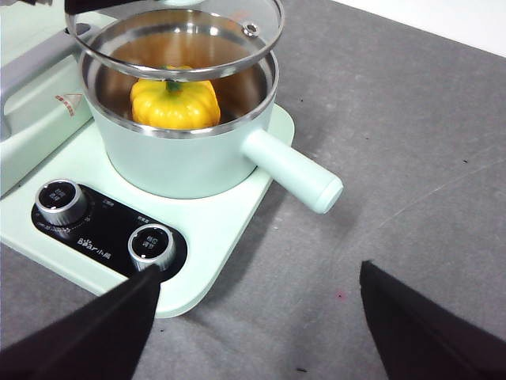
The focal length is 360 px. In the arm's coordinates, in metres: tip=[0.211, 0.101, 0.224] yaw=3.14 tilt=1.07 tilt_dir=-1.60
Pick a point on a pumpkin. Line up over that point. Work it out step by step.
Pumpkin: pixel (171, 104)
Going straight down, the gripper lands: below the image
Offset right in the image ≈ -0.074 m
Offset up in the image ≈ 0.202 m
Image right, in the arm's axes = (cos(yaw), sin(yaw)) = (cos(3.14), sin(3.14)) = (-1.000, 0.002)
Image up, in the arm's axes = (-sin(yaw), cos(yaw)) = (-0.002, -1.000)
Move = offset right · image right + offset up · image up = -0.074 · (-1.000, 0.002) + 0.202 · (-0.002, -1.000) = (0.074, -0.202) m
Goal = tip + move = (0.211, 0.101) + (0.074, -0.202) = (0.285, -0.101) m
Distance to move = √(0.074² + (-0.202)²) = 0.215 m
Already lined up (within 0.02 m)? 0.215 ≥ 0.02, so no
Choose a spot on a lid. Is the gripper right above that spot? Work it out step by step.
Lid: pixel (218, 37)
Going straight down, the gripper lands: below the image
Offset right in the image ≈ -0.037 m
Offset up in the image ≈ 0.268 m
Image right, in the arm's axes = (cos(yaw), sin(yaw)) = (cos(3.14), sin(3.14)) = (-1.000, 0.002)
Image up, in the arm's axes = (-sin(yaw), cos(yaw)) = (-0.002, -1.000)
Move = offset right · image right + offset up · image up = -0.037 · (-1.000, 0.002) + 0.268 · (-0.002, -1.000) = (0.036, -0.268) m
Goal = tip + move = (0.211, 0.101) + (0.036, -0.268) = (0.247, -0.167) m
Distance to move = √(0.036² + (-0.268)²) = 0.270 m
Lined up (within 0.02 m)? 0.270 ≥ 0.02, so no
